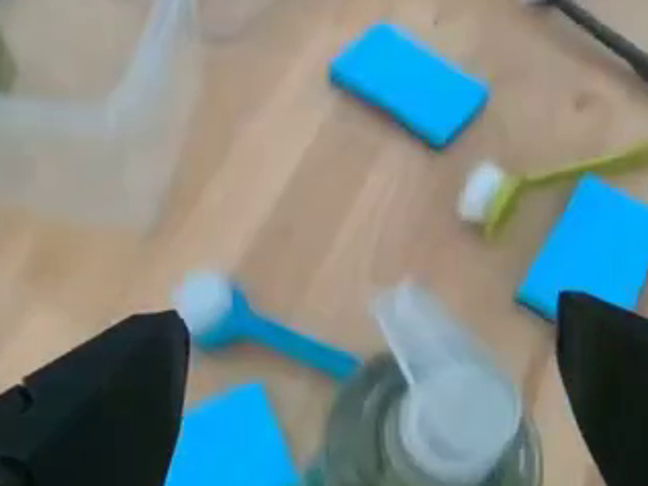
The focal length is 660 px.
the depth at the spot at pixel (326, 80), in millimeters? 502
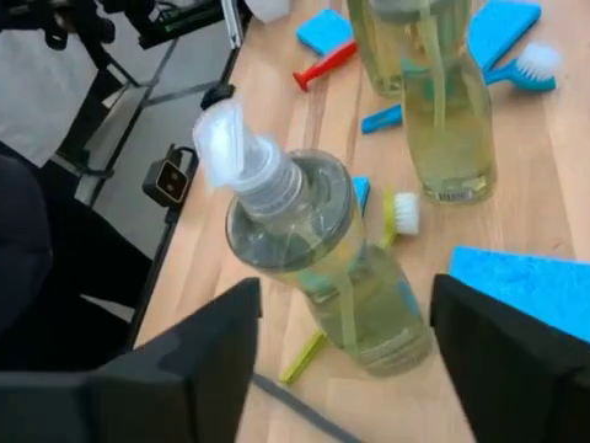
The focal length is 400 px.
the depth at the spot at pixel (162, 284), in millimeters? 465
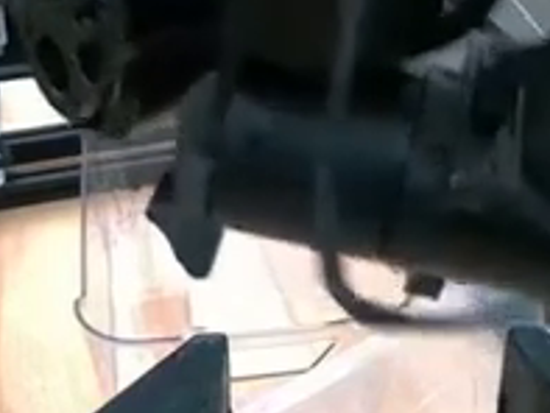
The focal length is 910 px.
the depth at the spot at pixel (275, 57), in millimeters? 217
